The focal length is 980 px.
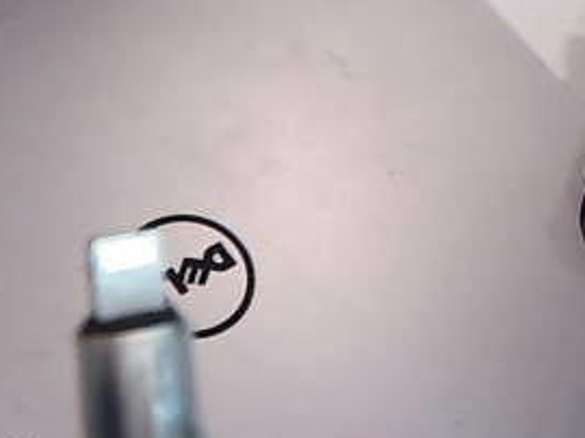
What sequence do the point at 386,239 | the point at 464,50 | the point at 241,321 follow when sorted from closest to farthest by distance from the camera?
the point at 241,321 < the point at 386,239 < the point at 464,50

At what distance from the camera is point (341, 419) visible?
0.27 m

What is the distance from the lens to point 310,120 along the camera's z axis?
325 millimetres

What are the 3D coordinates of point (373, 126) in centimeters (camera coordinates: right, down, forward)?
(2.7, -3.1, 33.1)

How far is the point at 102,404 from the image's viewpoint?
7.8 centimetres

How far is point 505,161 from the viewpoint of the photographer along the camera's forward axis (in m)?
0.34

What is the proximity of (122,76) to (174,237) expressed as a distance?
0.06m

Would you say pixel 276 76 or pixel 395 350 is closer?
pixel 395 350

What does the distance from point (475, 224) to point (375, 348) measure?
0.06m

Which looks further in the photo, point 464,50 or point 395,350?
point 464,50

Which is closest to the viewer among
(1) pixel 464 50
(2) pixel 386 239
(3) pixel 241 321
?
(3) pixel 241 321

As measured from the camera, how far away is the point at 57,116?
30.2cm

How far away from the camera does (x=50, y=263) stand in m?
0.28

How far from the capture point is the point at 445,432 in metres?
0.28

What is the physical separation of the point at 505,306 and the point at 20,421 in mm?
150

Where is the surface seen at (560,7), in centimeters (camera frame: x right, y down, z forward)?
(10.9, -8.6, 41.1)

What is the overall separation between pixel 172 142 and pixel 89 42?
0.146 ft

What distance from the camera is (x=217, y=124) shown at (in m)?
0.32

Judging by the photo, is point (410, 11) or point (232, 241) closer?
point (232, 241)

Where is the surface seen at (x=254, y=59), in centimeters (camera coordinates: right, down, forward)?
(-1.3, -5.3, 33.2)

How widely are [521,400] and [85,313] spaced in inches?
5.11

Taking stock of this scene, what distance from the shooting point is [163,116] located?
31.2 centimetres

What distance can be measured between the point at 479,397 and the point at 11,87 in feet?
0.56
